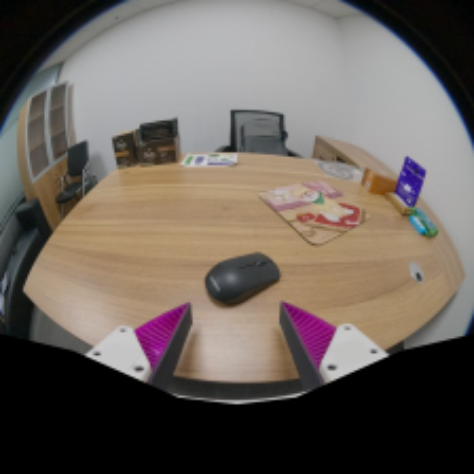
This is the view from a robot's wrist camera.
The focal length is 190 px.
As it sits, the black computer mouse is 35 mm tall.
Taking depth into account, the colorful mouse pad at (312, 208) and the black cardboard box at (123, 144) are 693 mm apart.
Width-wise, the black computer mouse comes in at 54 mm.
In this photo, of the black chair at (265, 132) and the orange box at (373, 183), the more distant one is the black chair.
